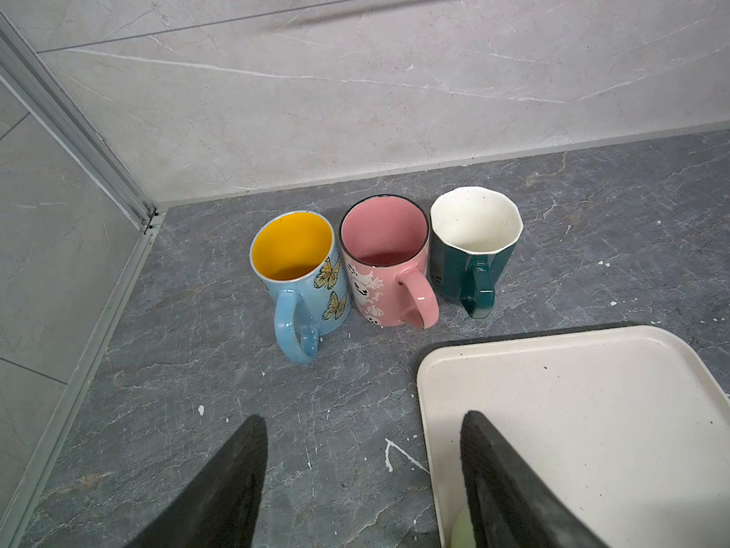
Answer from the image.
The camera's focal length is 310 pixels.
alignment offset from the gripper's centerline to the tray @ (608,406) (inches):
right 9, down 6
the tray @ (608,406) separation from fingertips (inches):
12
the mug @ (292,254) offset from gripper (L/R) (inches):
left 3
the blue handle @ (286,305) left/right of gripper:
left
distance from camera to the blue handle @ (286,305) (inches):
11
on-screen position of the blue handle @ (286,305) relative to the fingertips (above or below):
above
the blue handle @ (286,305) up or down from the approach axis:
down
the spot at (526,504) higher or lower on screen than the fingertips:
lower
